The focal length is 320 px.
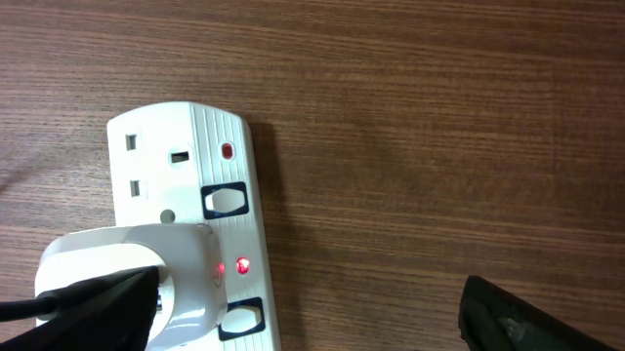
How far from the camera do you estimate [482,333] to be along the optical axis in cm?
8.4

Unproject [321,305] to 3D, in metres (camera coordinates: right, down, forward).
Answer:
(0.006, 0.066, 0.159)

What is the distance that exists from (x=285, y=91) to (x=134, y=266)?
11.0cm

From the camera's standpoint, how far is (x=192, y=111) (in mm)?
149

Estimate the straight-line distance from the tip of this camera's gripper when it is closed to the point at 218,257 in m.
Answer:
0.056

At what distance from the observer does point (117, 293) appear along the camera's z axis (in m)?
0.077

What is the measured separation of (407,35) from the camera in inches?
6.68

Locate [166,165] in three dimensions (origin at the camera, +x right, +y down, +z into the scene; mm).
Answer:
(-66, -4, 146)

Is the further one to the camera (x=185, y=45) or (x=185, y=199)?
(x=185, y=45)

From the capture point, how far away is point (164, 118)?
0.488ft

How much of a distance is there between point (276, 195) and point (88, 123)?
4.54 inches

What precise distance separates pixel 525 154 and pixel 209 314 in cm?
16.5

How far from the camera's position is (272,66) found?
6.81 inches

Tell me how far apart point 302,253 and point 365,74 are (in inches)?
3.93

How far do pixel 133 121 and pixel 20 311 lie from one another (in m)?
0.095

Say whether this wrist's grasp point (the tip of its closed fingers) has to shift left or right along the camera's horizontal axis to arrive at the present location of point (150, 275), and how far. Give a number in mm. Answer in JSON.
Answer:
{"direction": "left", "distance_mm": 46}

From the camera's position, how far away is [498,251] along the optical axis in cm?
15.6

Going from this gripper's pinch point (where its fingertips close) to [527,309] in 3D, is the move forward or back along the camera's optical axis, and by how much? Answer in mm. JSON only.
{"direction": "back", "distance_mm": 25}

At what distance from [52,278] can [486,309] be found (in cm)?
14.0

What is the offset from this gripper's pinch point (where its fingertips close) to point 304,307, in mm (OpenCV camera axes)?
(-2, 32, 65)

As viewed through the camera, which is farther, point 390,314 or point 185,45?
point 185,45

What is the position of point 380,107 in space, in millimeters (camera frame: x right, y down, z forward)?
(37, -35, 167)

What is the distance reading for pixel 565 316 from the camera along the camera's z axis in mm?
151

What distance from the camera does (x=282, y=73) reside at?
0.565 feet

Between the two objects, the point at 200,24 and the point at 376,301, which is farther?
the point at 200,24
